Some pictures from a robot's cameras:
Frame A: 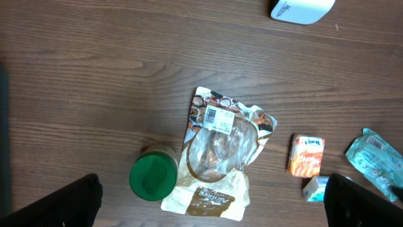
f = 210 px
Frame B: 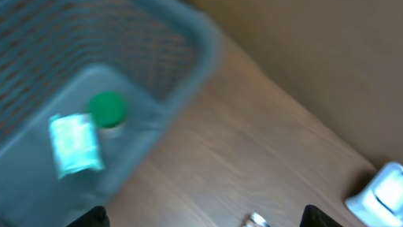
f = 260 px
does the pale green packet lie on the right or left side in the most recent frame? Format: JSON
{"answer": "left"}
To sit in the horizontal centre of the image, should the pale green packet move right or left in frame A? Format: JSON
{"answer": "left"}
